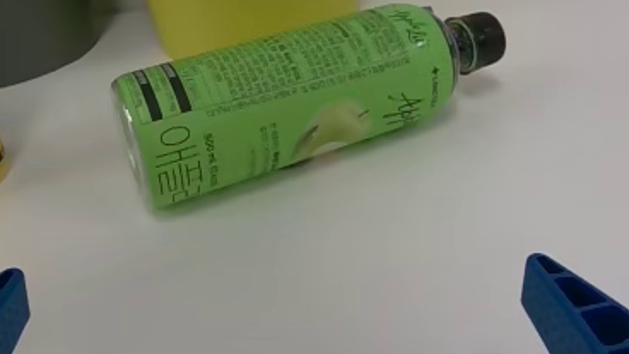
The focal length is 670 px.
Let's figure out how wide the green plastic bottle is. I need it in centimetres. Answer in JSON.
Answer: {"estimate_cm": 6.1}
